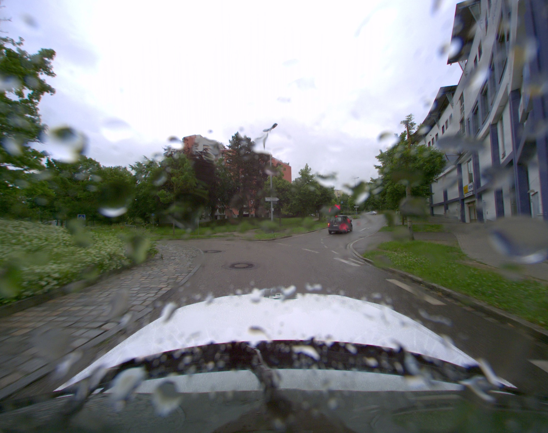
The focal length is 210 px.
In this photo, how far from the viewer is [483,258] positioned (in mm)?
6664

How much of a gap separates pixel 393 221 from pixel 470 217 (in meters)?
12.3

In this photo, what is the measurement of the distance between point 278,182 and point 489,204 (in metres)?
22.8

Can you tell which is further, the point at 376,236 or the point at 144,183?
the point at 144,183

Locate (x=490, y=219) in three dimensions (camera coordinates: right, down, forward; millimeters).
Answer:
(20036, 434, 19338)

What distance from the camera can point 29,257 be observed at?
4722 millimetres

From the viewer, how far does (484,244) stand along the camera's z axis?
895 centimetres

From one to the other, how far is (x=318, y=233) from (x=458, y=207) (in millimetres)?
24349

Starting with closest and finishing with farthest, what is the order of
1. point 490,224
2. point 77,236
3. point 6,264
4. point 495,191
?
point 6,264 < point 77,236 < point 495,191 < point 490,224

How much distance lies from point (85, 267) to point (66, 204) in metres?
26.6

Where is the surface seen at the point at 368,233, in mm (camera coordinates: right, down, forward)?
(8561, 1698, 19417)

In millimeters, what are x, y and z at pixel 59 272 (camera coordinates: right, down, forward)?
(-4310, 1121, 4050)

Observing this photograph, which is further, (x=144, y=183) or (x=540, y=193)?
(x=144, y=183)

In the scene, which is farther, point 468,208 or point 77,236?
point 468,208

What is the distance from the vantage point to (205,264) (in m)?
6.73

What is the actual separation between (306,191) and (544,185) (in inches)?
1286

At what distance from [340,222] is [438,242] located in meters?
8.84

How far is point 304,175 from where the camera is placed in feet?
128

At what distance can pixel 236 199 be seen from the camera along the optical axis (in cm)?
4525

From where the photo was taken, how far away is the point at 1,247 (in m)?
4.67

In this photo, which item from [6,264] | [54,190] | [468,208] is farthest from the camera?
[468,208]

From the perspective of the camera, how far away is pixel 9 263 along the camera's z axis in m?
4.12

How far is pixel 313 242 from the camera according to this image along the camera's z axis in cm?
1334
